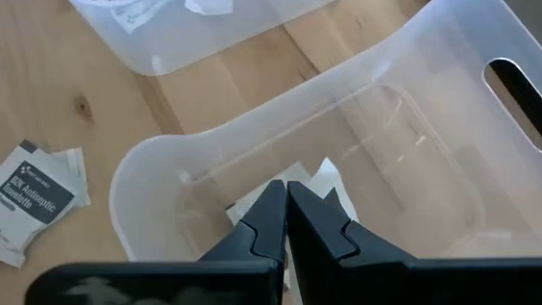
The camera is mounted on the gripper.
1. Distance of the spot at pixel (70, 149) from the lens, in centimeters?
18.0
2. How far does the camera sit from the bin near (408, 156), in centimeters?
21.5
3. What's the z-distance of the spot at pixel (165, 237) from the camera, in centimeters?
17.9
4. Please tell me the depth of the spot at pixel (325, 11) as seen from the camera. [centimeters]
23.4
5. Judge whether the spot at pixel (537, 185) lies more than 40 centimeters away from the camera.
no
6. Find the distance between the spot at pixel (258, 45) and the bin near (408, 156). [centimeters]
12.9
